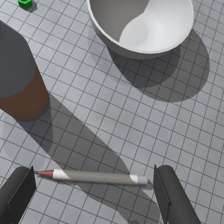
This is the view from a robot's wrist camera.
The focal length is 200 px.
### Are the camera and the pen at <95, 177> separated by more than 300 millimetres? Return a boolean.
False

### For the log: distance between the bottle at <0, 63> and the bowl at <141, 25>, in millimetres? Digits only.
212

### How far from the pen at <95, 177> is the nut at <25, 3>, in millimetres? Digits only.
224

### is the camera less than 110 millimetres away from the nut at <25, 3>
Return a boolean.
False

